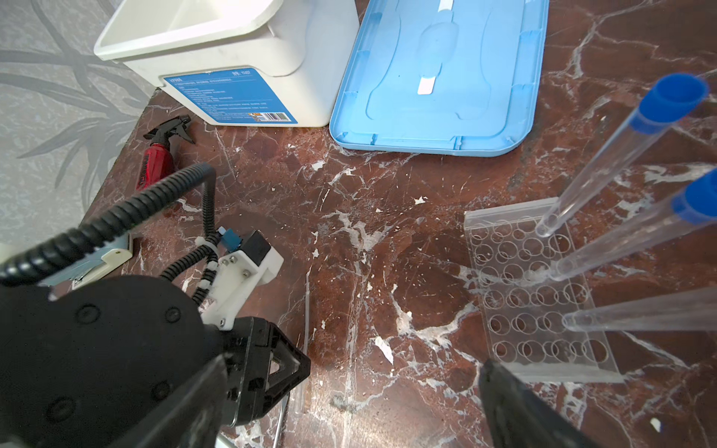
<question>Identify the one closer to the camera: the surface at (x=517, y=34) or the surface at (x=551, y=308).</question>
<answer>Pretty sure it's the surface at (x=551, y=308).</answer>
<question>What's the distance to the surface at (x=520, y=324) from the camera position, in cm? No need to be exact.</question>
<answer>I'd say 23cm.</answer>
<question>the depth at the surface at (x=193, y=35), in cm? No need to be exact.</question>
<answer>Close to 25cm.</answer>
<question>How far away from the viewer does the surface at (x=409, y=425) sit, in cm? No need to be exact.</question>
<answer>The camera is 23cm from the surface at (x=409, y=425).</answer>
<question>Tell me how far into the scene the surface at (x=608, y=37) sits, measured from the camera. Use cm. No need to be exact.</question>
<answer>Somewhere near 28cm.</answer>
